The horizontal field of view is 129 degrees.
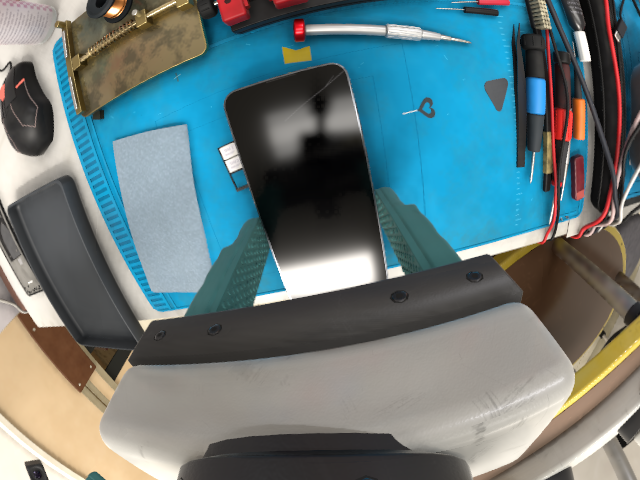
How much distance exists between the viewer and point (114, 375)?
105.8 cm

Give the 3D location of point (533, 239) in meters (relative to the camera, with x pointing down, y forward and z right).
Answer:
(0.000, 0.218, 0.203)

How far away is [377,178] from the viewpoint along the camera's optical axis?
192 millimetres

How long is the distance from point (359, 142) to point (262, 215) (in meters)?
0.076

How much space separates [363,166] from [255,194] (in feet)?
0.226

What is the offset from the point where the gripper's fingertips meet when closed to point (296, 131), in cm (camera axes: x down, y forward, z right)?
(-5.0, -2.8, -1.4)

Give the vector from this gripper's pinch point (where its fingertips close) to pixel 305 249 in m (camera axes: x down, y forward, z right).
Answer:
(0.020, 0.006, -0.010)

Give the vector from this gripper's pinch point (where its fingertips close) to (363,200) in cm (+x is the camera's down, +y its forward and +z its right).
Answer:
(-1.1, -0.9, 2.7)

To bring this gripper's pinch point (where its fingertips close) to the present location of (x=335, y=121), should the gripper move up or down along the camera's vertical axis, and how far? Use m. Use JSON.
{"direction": "up", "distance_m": 0.055}

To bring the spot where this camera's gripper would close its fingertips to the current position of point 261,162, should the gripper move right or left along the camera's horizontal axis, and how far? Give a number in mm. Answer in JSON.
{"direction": "left", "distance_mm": 35}

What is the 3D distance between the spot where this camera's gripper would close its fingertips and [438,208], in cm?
9.2

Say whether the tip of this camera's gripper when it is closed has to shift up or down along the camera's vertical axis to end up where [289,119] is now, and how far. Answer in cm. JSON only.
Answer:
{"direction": "up", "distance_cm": 5.6}

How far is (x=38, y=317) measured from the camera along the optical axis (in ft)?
0.904

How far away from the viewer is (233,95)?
0.146 m

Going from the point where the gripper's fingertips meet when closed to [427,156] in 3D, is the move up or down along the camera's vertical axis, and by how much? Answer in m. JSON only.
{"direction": "up", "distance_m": 0.045}

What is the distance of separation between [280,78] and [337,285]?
14.4 centimetres

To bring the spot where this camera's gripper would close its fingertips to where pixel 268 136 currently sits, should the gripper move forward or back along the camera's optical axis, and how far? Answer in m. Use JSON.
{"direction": "back", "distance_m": 0.027}

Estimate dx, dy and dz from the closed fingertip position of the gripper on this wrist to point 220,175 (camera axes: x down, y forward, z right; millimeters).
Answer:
(-32, 5, -71)

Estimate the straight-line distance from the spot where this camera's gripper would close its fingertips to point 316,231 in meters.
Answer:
0.008

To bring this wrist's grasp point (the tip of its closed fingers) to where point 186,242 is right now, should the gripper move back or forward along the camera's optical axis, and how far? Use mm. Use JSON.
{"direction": "forward", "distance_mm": 26}
